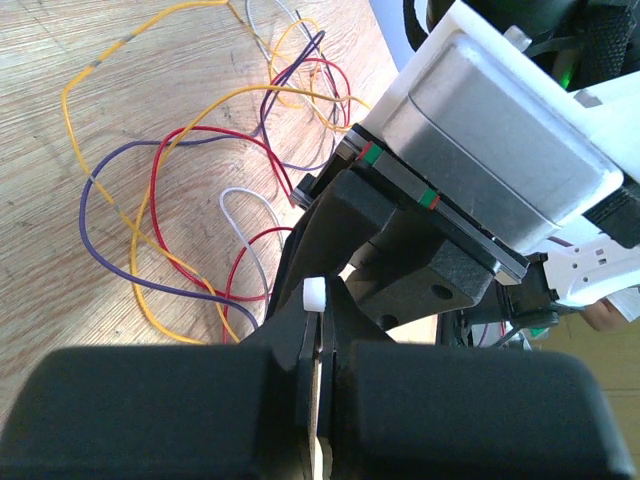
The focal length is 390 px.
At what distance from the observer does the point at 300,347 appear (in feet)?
0.26

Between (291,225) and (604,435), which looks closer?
(604,435)

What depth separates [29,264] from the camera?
133mm

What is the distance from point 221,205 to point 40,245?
0.10m

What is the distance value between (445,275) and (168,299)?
0.397ft

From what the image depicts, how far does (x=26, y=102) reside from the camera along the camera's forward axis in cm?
14.4

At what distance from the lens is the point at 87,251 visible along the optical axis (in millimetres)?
150

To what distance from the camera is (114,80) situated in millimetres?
177

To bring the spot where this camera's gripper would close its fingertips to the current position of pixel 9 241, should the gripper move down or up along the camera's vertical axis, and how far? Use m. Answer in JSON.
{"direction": "up", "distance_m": 0.018}

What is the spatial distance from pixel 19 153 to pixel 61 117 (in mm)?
24

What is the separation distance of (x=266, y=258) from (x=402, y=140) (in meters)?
0.15

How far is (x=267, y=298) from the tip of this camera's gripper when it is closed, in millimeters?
88

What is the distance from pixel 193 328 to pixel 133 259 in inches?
1.69

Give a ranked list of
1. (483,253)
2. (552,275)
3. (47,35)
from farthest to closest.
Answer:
(552,275) → (47,35) → (483,253)

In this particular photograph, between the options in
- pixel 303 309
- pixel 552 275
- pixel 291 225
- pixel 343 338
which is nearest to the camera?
pixel 343 338

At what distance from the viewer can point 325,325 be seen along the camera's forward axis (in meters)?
0.10

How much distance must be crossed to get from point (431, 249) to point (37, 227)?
0.14 metres

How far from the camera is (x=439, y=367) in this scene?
0.03 metres

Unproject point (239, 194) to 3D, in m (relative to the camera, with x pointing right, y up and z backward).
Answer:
(-0.048, 0.028, -0.233)

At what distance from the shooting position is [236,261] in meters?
0.22

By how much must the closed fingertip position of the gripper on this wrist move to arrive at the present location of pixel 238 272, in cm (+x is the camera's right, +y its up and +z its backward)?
(-3.9, 0.1, -6.9)

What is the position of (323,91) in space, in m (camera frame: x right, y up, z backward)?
(0.003, 0.140, -0.365)

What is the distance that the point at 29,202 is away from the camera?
137 millimetres

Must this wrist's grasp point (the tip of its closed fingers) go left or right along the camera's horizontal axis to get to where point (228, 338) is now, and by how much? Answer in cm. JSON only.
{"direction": "left", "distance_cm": 4.1}

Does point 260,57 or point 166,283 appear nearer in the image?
point 166,283

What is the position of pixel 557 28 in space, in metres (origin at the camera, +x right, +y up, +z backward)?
(0.084, 0.075, -0.137)
